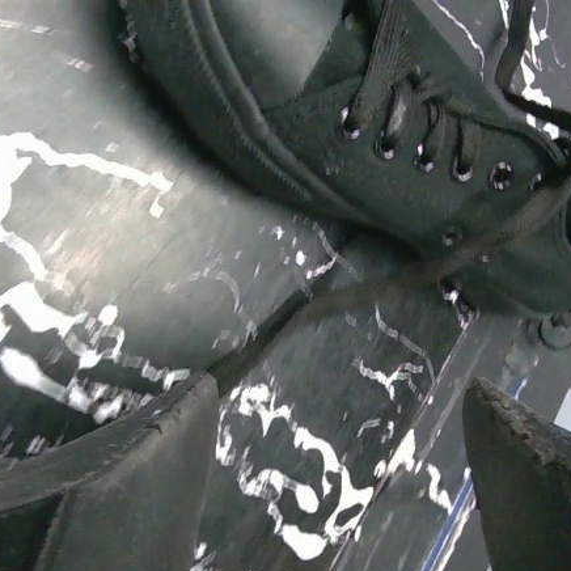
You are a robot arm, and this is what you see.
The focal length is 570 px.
Operator: What's the sideways correction so the jaws line up with the shoe seen at <328, 94>? Tell me briefly.
Robot: Should be 0.3cm left.
Operator: Please estimate how far the shoe seen at <328, 94> lies ahead of the gripper tips along its pointing axis. Tell me briefly.
Robot: Close to 6.6cm.
